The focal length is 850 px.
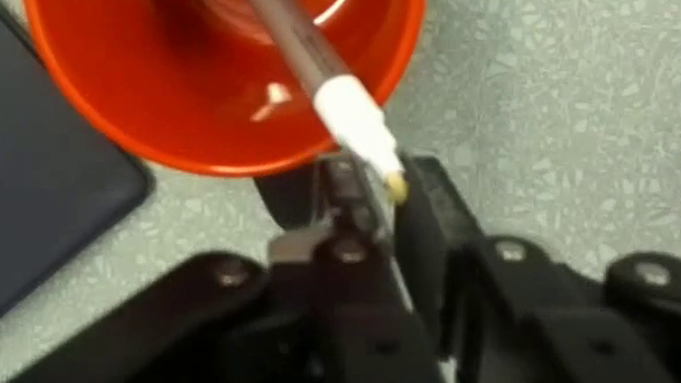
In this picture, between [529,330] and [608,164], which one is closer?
[529,330]

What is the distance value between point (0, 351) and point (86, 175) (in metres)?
0.088

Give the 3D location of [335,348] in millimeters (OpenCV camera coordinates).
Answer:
(-1, 18, 101)

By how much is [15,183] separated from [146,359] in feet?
0.672

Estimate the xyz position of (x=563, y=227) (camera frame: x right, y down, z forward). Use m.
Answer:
(0.069, 0.011, 0.283)

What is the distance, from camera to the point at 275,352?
12.4 cm

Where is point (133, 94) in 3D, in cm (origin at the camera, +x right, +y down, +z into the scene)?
(-5.0, -2.3, 19.9)

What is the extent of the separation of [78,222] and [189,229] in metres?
0.039

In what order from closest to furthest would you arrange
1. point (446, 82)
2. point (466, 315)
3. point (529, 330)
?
point (529, 330) < point (466, 315) < point (446, 82)

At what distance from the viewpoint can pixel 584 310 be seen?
0.112m

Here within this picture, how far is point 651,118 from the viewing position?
26.7 cm

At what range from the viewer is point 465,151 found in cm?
27.7

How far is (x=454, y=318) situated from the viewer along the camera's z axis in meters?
0.143

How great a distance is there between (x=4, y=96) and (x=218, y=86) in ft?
0.309

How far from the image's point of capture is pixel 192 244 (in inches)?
11.71

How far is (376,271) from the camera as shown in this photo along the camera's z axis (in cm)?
12.6

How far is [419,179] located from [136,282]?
0.172m

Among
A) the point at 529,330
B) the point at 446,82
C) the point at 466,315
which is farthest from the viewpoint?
the point at 446,82

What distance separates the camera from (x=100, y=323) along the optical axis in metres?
0.109

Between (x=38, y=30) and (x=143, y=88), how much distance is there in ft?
0.105

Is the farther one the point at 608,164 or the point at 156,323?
the point at 608,164

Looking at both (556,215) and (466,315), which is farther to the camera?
(556,215)

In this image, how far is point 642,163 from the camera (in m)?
0.273
